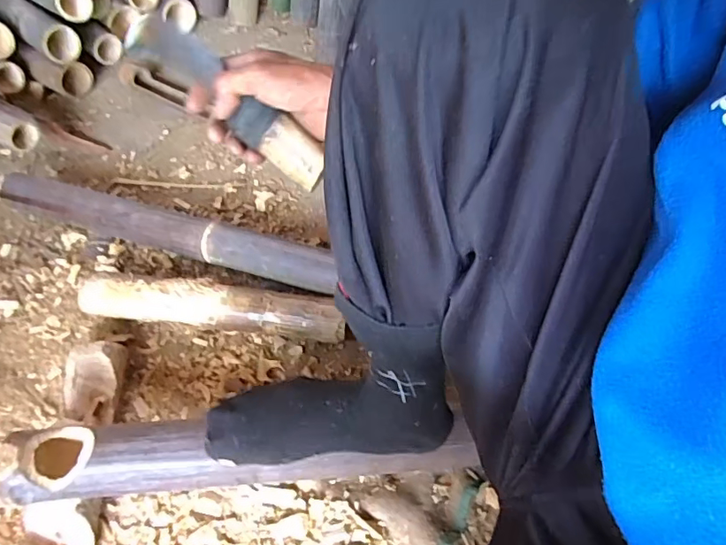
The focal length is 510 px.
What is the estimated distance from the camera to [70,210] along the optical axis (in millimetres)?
770

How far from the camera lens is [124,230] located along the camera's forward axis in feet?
2.484

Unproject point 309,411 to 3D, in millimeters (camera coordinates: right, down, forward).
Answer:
(-52, 134, 497)

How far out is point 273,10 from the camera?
115.5 cm

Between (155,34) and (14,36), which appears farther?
(14,36)

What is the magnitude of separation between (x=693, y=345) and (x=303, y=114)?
355 millimetres

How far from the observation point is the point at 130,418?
2.133 feet

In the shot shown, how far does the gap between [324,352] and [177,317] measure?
0.645 feet

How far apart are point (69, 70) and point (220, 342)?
62.7cm

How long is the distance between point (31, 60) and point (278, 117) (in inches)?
30.45

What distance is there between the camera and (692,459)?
0.764 feet

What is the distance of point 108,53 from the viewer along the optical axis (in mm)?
1042

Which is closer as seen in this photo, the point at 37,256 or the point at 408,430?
the point at 408,430

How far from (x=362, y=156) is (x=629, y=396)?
189mm

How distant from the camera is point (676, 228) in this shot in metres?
0.256

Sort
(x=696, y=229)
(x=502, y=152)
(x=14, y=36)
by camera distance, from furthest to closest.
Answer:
(x=14, y=36), (x=696, y=229), (x=502, y=152)

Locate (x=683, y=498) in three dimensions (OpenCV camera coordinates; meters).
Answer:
(0.153, 0.108, 0.242)

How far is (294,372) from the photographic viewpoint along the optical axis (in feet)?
2.221

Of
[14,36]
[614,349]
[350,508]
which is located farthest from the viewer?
[14,36]

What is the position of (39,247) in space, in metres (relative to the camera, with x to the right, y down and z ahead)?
(-0.487, -0.038, 0.789)

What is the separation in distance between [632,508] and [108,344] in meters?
0.596

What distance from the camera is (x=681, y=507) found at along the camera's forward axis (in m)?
0.243

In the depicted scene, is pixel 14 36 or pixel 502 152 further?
pixel 14 36
